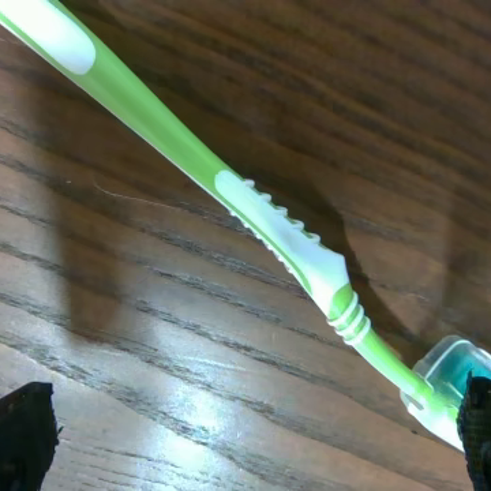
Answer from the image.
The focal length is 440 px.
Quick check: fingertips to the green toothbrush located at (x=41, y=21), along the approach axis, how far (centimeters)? 2 cm or so.
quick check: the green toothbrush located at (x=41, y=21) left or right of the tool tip Left, as far as I can tell.
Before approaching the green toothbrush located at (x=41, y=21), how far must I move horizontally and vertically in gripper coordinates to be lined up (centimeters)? You'd move 4 cm to the left and 7 cm up.
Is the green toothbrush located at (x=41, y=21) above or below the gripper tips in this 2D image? The green toothbrush located at (x=41, y=21) appears above the gripper tips in the 2D image.
